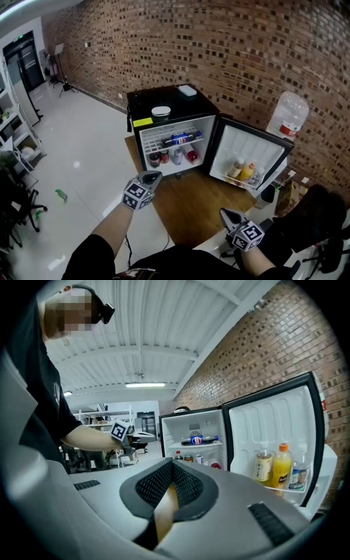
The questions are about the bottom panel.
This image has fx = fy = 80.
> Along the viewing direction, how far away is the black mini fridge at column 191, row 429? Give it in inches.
Roughly 26.9 in
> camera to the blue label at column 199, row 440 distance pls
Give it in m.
Roughly 0.488 m
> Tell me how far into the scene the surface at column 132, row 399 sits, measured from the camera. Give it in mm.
Roughly 3097 mm
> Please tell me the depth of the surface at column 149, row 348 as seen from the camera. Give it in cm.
Roughly 142.9 cm
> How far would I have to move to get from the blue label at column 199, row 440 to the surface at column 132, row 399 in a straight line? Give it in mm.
Roughly 3303 mm
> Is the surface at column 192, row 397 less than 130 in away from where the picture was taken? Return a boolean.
True
